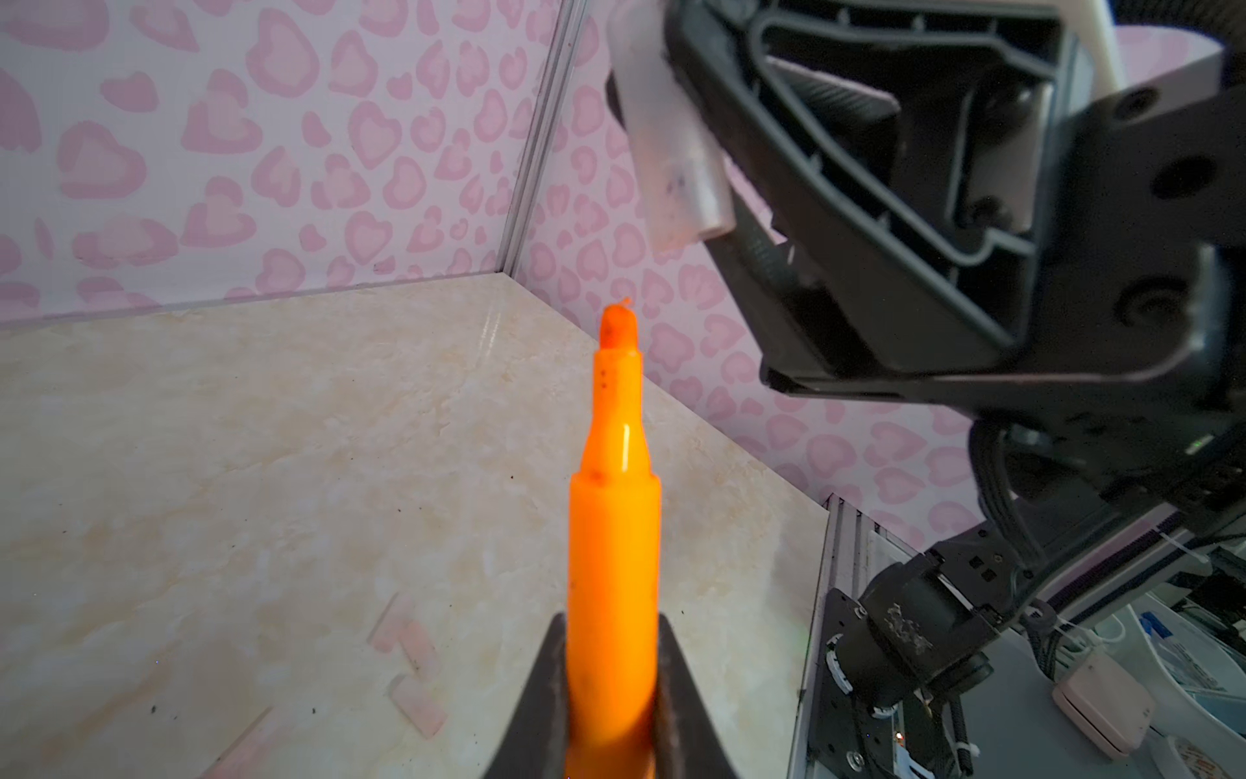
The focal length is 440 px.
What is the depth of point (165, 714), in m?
0.239
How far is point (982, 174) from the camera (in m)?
0.085
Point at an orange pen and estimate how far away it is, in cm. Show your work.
Position in the image: (616, 488)
Opposite edges: (569, 540), (659, 543)
Apparent size = √((659 - 569)² + (543 - 540)²) = 90 px
Real size ≈ 1.4 cm
Depth = focal length · real size / apparent size = 440 · 1.4 / 90 = 6.8 cm
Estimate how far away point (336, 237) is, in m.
0.603
